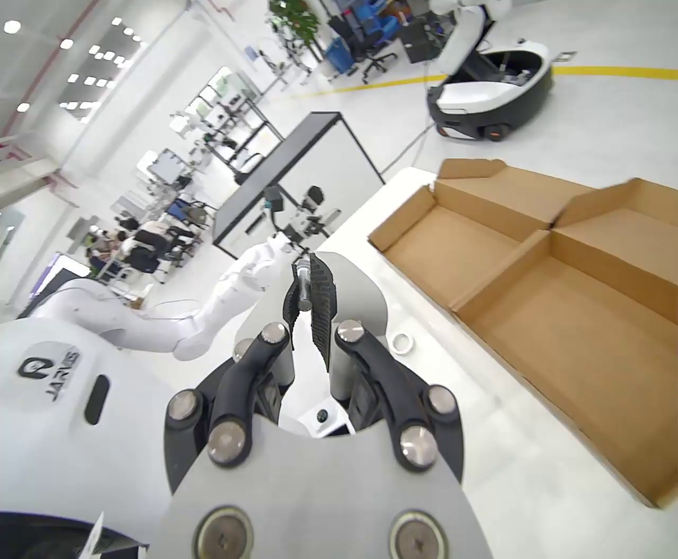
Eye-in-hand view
**Question:** What's the camera-distance offset of the spot at pixel 501,45 beyond the spot at pixel 360,155?
[a] 0.93 metres [b] 0.53 metres
**Answer:** b

**Question:** Estimate the camera's range to the spot at pixel 86,88.
[a] 14.82 metres [b] 8.41 metres [c] 2.71 metres [d] 4.78 metres
**Answer:** d

**Question:** Find the distance between the spot at pixel 577,110 and the camera.
[a] 1.34 metres [b] 0.71 metres [c] 0.38 metres
**Answer:** a

**Question:** Guess how far the spot at pixel 590,203 is from the lens.
[a] 0.41 metres [b] 0.09 metres [c] 0.85 metres [d] 0.20 metres
**Answer:** a

